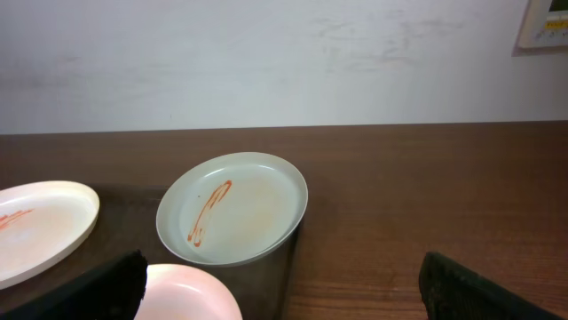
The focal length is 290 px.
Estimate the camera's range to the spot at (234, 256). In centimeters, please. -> 31.9 cm.
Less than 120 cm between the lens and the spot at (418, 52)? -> Yes.
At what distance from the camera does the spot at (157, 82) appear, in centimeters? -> 61.2 cm.
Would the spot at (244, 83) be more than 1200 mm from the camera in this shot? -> No.
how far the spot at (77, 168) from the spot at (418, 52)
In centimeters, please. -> 66.4 cm.
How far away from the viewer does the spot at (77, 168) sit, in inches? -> 21.0 in.
